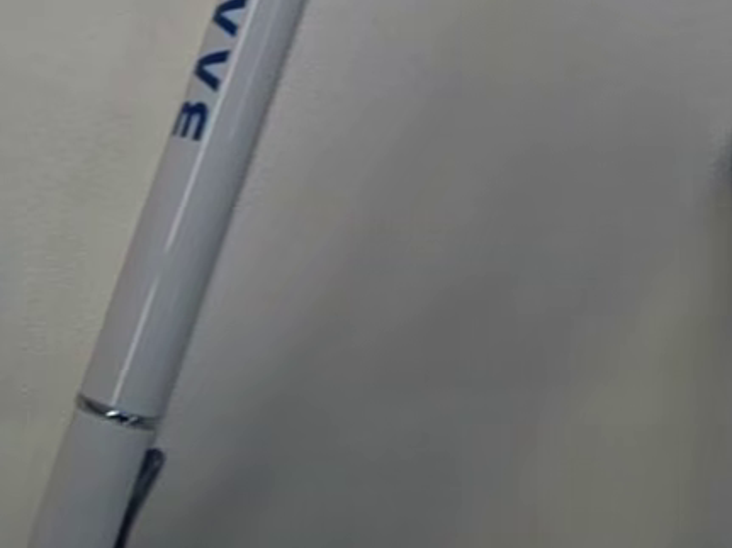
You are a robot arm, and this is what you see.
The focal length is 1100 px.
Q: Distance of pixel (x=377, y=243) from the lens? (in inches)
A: roughly 5.0 in
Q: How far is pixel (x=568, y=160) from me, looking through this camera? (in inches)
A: roughly 5.1 in
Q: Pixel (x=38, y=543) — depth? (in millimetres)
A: roughly 123 mm
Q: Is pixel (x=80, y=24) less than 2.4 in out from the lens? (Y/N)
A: N
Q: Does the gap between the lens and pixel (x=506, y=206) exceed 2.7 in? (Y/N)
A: Y
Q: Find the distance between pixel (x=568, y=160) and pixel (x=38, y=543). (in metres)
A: roughly 0.075 m
